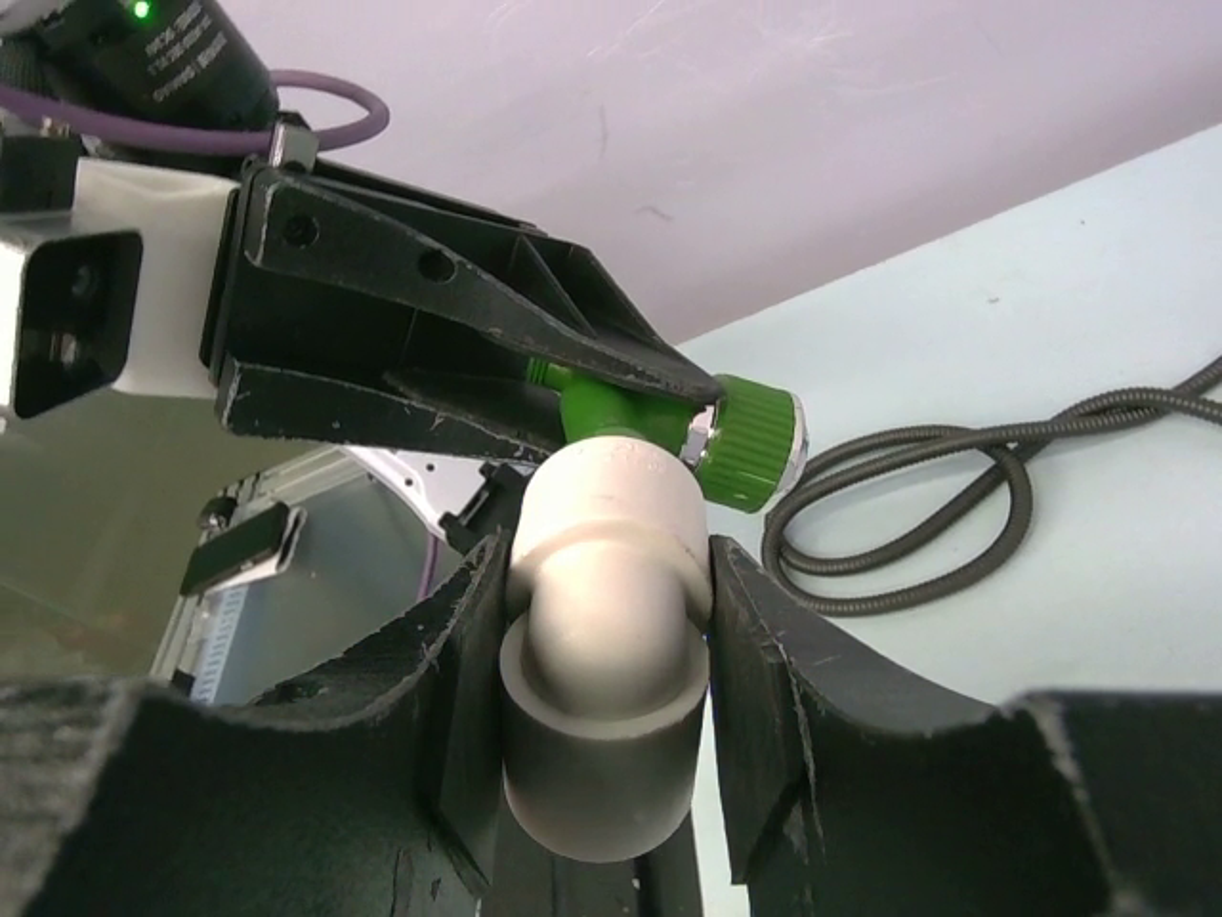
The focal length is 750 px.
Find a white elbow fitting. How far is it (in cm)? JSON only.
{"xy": [604, 654], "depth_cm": 11.2}
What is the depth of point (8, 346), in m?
0.154
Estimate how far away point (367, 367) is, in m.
0.213
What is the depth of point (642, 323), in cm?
22.4
